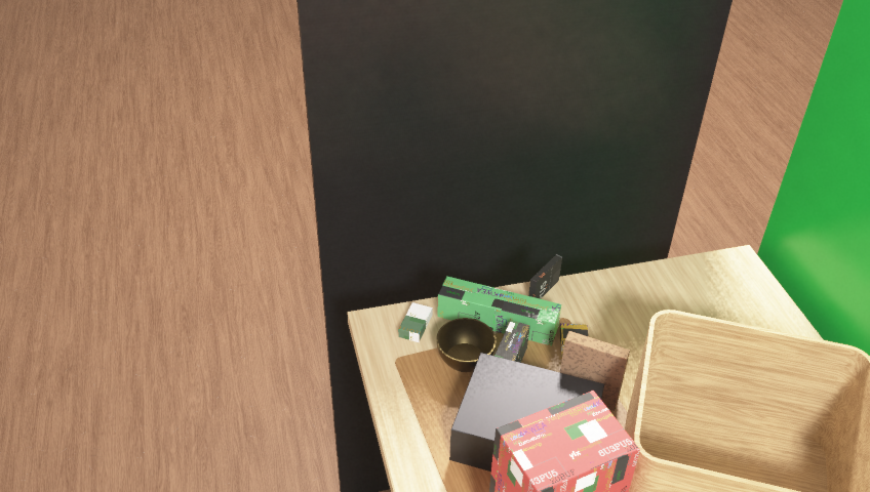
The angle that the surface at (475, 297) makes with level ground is 2 deg.
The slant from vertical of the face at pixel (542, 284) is 1 deg.
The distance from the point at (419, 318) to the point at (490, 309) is 10.6 centimeters.
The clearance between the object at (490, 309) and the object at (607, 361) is 6.7 centimeters.
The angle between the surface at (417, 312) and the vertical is 90 deg.
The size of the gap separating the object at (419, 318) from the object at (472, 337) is 3.6 centimeters.
